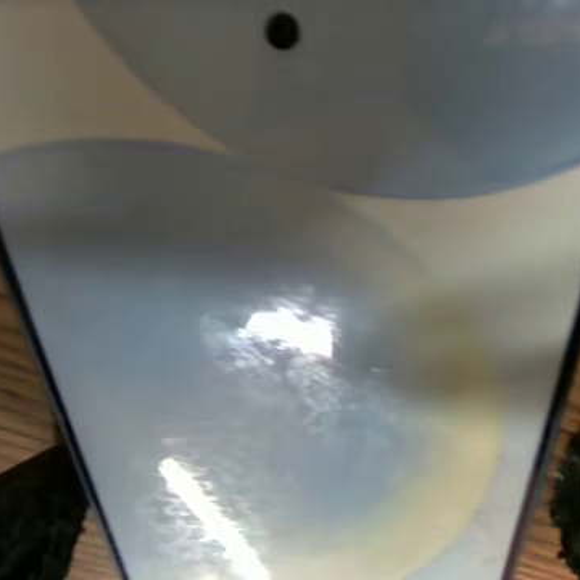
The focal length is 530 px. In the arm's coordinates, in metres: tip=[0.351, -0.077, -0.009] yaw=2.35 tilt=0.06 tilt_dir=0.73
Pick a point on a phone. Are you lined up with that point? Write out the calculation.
Phone: at (298, 184)
Where the gripper would land: (325, 476)
Offset right in the image ≈ -0.004 m
Offset up in the image ≈ 0.056 m
Image right, in the arm's axes = (cos(yaw), sin(yaw)) = (cos(2.35), sin(2.35)) = (-0.703, 0.711)
Image up, in the arm's axes = (-sin(yaw), cos(yaw)) = (-0.711, -0.703)
Move = offset right × image right + offset up × image up = -0.004 × (-0.703, 0.711) + 0.056 × (-0.711, -0.703) = (-0.037, -0.042) m
Target = tip + move = (0.351, -0.077) + (-0.037, -0.042) = (0.314, -0.119) m
Distance to move = √((-0.037)² + (-0.042)²) = 0.056 m
Lined up (within 0.02 m)? 0.056 ≥ 0.02, so no
